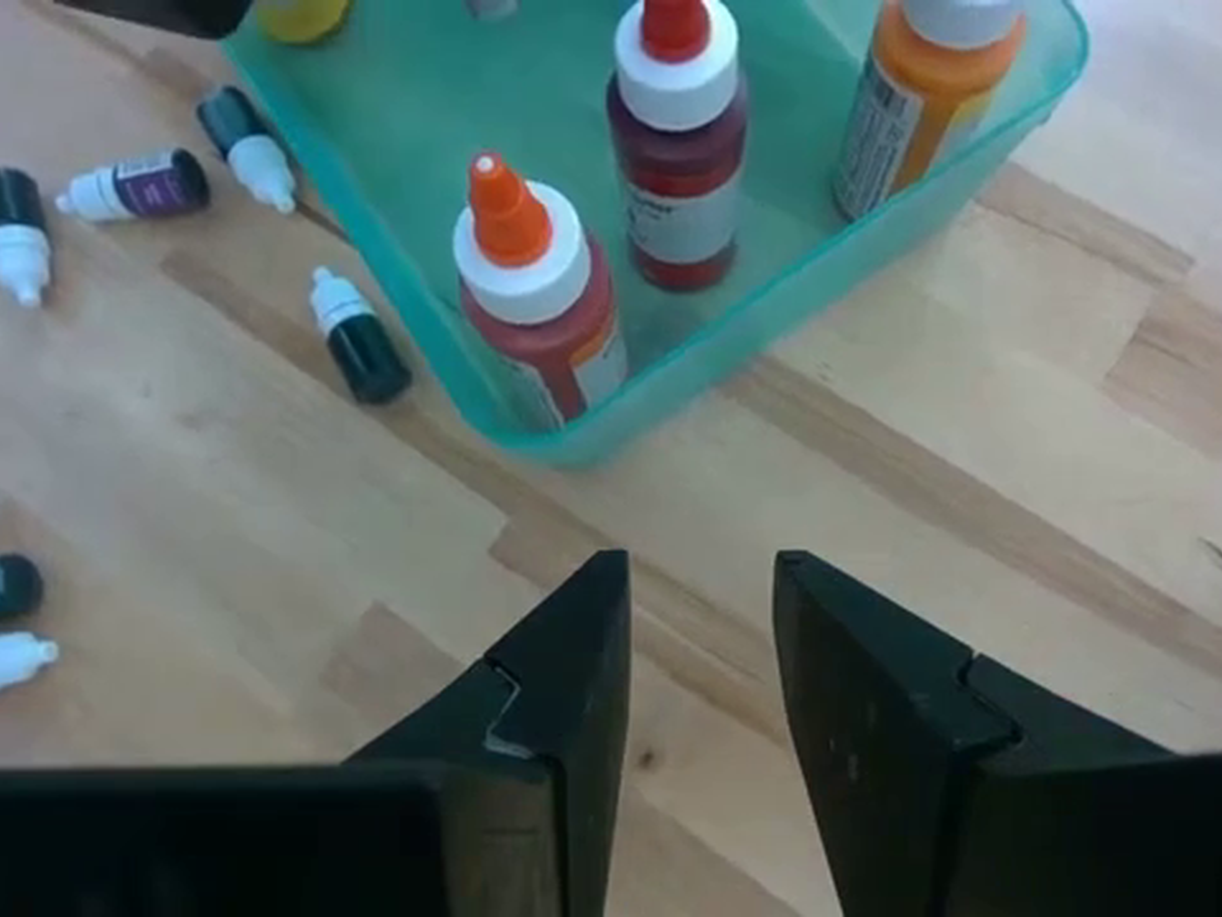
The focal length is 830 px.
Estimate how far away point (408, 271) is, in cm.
27.3
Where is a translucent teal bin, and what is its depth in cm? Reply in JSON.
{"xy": [431, 85], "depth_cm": 29.4}
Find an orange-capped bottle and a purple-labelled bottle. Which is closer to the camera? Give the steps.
Orange-capped bottle: pixel (945, 42), depth: about 19.2 cm
Purple-labelled bottle: pixel (154, 187), depth: about 27.3 cm
Comparison: 19.2 < 27.3
Answer: orange-capped bottle
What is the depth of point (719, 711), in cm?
23.7
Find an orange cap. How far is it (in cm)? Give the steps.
Position in the image: (510, 215)
Edges: (474, 229), (529, 192)
Size in pixels = sqrt((529 - 474)^2 + (229 - 192)^2) = 66 px
True size: about 1.3 cm
Distance = focal length * true size / size in pixels = 830 * 1.3 / 66 = 16.3 cm
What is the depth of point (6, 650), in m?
0.240
